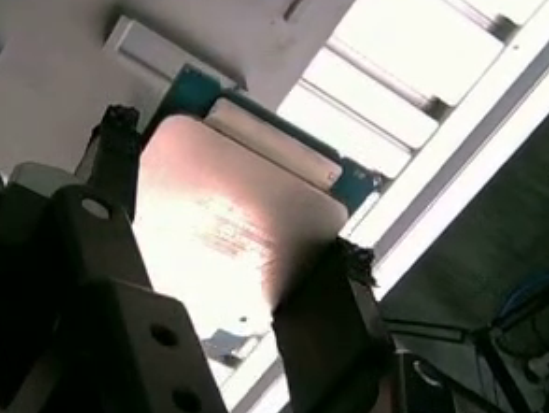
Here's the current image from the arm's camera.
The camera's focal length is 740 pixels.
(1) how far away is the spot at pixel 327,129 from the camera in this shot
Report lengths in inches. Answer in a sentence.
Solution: The z-distance from the camera to the spot at pixel 327,129 is 13.0 in.
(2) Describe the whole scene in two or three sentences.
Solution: Two black gripper fingers hold a flat piece with a shiny, pale metal face and a teal edge, which looks like a computer processor. Bright light glares off its surface. Behind it are a grey surface, bright white panels with a pale beam, and a dark area with a thin black frame.
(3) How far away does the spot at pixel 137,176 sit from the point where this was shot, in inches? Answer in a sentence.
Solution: The spot at pixel 137,176 sits 5.1 in from the camera.
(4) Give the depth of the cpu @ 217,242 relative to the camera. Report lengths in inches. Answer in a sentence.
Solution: The cpu @ 217,242 is at a depth of 5.9 in.
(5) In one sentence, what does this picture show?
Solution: It shows a black gripper holding a shiny, pale metal-faced piece with a teal edge in front of a brightly lit background.
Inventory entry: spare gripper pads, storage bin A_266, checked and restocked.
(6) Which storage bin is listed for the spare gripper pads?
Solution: The spare gripper pads are listed in storage bin A_266.
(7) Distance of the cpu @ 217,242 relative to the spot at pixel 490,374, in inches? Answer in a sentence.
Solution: A straight line from the spot at pixel 490,374 to the cpu @ 217,242 would be 48.6 in long.
